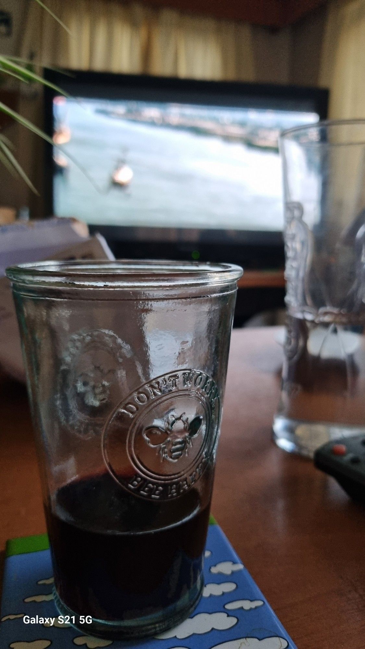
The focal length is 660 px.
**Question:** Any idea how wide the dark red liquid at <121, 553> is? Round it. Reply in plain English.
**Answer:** Edge to edge, the dark red liquid at <121, 553> spans 0.06 m.

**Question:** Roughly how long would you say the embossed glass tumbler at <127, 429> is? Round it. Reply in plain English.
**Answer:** The physical length of the embossed glass tumbler at <127, 429> comes to roughly 0.14 m.

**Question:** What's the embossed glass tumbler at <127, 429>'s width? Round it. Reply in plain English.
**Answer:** Measured across, the embossed glass tumbler at <127, 429> comes to 0.07 m.

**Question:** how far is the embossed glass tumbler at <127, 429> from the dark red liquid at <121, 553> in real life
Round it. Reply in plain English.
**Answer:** The dark red liquid at <121, 553> and the embossed glass tumbler at <127, 429> sit about 0.04 m from each other.

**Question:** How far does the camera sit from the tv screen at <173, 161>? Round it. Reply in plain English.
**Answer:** Measured from the camera, the tv screen at <173, 161> is 1.85 m away.

